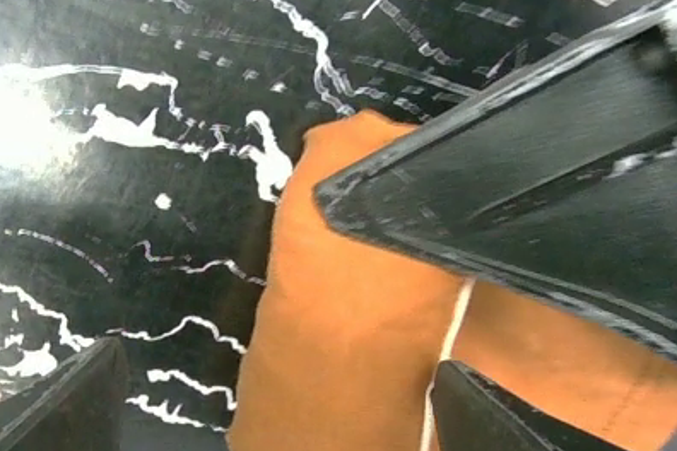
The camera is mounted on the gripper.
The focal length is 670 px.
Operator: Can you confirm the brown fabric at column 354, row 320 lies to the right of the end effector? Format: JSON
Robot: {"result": true}
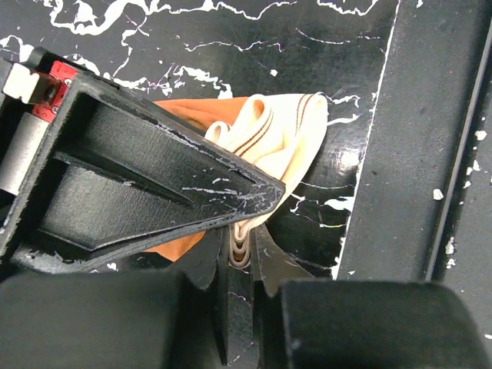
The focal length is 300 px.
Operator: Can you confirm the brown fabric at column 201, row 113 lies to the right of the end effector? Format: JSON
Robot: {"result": false}
